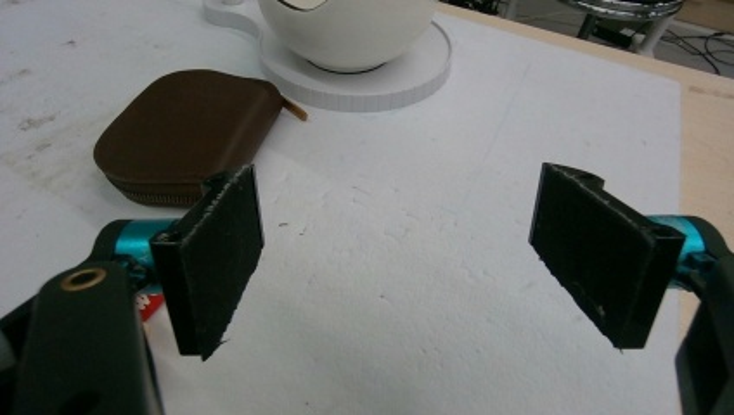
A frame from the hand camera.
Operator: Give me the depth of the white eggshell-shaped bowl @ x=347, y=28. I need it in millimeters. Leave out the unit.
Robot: 241
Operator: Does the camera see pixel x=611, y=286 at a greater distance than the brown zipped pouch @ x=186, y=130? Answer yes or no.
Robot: no
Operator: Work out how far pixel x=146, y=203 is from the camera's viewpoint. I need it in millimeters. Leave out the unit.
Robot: 215
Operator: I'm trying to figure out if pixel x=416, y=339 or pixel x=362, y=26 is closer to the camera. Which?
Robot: pixel x=416, y=339
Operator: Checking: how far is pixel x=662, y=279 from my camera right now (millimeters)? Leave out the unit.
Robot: 73
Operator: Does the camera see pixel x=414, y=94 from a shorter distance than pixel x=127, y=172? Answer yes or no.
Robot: no
